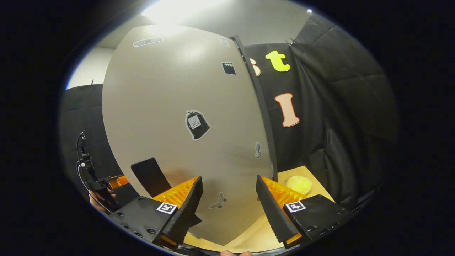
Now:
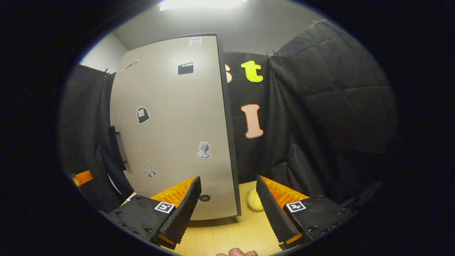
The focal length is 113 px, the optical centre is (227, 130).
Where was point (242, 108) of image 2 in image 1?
[276, 98]
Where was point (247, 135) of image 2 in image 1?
[284, 124]
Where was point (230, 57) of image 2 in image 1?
[252, 50]
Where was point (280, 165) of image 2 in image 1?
[317, 152]
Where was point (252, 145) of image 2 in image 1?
[290, 133]
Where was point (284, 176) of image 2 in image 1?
[320, 164]
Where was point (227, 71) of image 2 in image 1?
[254, 64]
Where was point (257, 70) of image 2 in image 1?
[282, 59]
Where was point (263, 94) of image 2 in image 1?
[294, 82]
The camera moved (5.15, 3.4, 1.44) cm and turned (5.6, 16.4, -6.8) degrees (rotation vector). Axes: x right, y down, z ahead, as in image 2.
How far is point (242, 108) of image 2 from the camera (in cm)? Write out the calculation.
Match in image 1: (276, 98)
Lens distortion: too large to triangulate
Depth ~ 92.9 cm
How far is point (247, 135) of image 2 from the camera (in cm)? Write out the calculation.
Match in image 1: (284, 124)
Lens distortion: too large to triangulate
Depth ~ 94.6 cm
